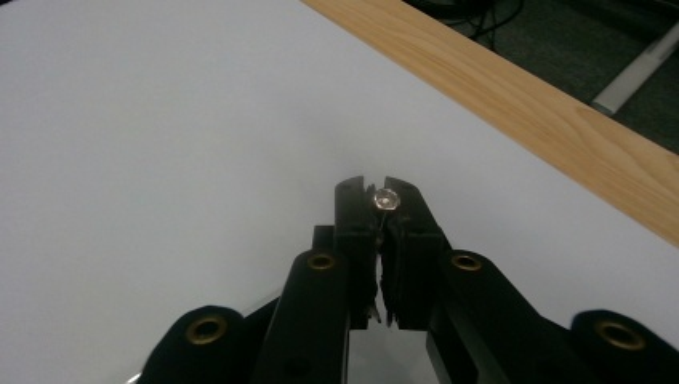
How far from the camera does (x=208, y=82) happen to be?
200mm

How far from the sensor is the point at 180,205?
159 mm

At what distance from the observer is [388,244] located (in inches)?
3.49

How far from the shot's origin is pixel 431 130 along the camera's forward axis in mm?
186

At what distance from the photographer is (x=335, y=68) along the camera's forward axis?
0.685 ft

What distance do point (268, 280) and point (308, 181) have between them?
5.0 centimetres

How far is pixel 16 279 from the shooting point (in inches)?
5.50

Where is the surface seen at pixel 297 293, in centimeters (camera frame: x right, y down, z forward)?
(-0.8, 1.9, 6.5)

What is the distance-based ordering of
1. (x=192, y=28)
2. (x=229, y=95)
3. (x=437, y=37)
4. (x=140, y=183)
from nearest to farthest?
(x=140, y=183) < (x=229, y=95) < (x=192, y=28) < (x=437, y=37)

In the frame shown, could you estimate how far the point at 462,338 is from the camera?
0.06m

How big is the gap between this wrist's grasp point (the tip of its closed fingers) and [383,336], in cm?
5.3

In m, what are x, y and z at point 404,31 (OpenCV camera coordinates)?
(0.049, -0.121, 0.260)

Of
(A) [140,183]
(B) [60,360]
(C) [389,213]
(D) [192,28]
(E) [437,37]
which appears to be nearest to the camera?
(C) [389,213]

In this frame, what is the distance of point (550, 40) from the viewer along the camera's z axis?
1.26m

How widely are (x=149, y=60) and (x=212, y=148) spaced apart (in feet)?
0.27

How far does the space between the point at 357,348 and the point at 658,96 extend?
1469 millimetres

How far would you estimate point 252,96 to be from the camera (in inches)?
7.66

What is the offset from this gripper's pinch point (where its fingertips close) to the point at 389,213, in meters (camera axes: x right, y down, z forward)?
(0.004, -0.001, -0.022)

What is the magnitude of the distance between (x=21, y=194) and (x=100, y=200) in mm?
37

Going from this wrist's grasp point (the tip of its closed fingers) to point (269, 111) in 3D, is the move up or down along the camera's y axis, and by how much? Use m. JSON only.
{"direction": "up", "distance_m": 0.050}

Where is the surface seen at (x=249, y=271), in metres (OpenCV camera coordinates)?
(-0.037, 0.033, 0.144)

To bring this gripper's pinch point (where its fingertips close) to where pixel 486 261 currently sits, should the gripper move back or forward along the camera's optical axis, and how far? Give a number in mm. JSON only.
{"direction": "back", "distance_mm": 38}

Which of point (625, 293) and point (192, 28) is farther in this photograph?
point (192, 28)

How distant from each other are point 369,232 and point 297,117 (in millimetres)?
121

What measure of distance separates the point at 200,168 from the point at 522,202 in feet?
0.51

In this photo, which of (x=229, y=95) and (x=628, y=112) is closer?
(x=229, y=95)

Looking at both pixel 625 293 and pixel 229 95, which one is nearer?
pixel 625 293
